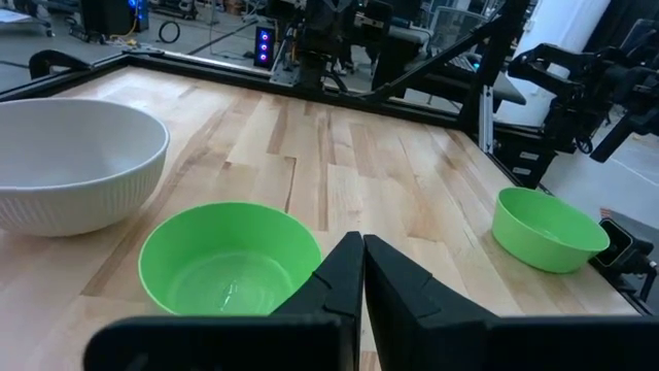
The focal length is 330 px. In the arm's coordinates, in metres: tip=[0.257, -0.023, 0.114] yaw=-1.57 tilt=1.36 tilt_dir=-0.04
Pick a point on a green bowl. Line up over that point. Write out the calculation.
Green bowl: pixel (548, 242)
Going straight down, the gripper lands: below the image
Gap right in the image ≈ 0.231 m
Gap up in the image ≈ 0.171 m
Image right, in the arm's axes = (cos(yaw), sin(yaw)) = (cos(-1.57), sin(-1.57)) = (0.001, -1.000)
Image up, in the arm's axes = (-sin(yaw), cos(yaw)) = (1.000, 0.001)
Move = gap right · image right + gap up · image up = 0.231 · (0.001, -1.000) + 0.171 · (1.000, 0.001) = (0.171, -0.231) m
Goal = tip + move = (0.257, -0.023) + (0.171, -0.231) = (0.428, -0.254) m
Length of the move = √(0.171² + (-0.231)²) = 0.287 m
Lined up before moving (within 0.02 m)? 0.287 ≥ 0.02, so no
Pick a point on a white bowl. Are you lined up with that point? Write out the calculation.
White bowl: pixel (83, 145)
Going straight down, the gripper lands: below the image
Gap right in the image ≈ -0.227 m
Gap up in the image ≈ 0.199 m
Image right, in the arm's axes = (cos(yaw), sin(yaw)) = (cos(-1.57), sin(-1.57)) = (0.001, -1.000)
Image up, in the arm's axes = (-sin(yaw), cos(yaw)) = (1.000, 0.001)
Move = gap right · image right + gap up · image up = -0.227 · (0.001, -1.000) + 0.199 · (1.000, 0.001) = (0.199, 0.227) m
Goal = tip + move = (0.257, -0.023) + (0.199, 0.227) = (0.456, 0.204) m
Length of the move = √(0.199² + 0.227²) = 0.302 m
Lined up (within 0.02 m)? 0.302 ≥ 0.02, so no
